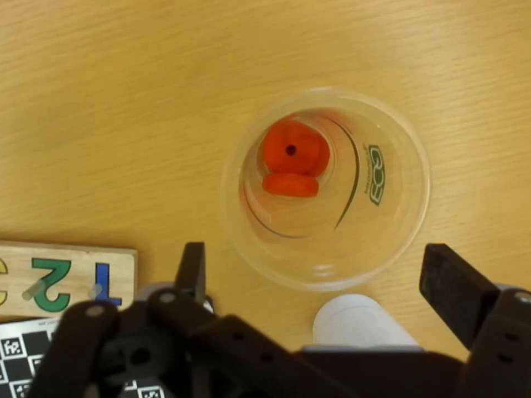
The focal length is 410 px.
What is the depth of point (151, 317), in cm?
11.0
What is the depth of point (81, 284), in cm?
29.1
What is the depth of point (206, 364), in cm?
9.1
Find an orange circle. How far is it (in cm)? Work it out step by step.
Location: (287, 184)
Edge pixels: (262, 182), (318, 187)
Size in pixels = sqrt((318 - 262)**2 + (187 - 182)**2) = 56 px
True size ~ 3.7 cm
Depth = focal length * true size / size in pixels = 410 * 3.7 / 56 = 27.1 cm
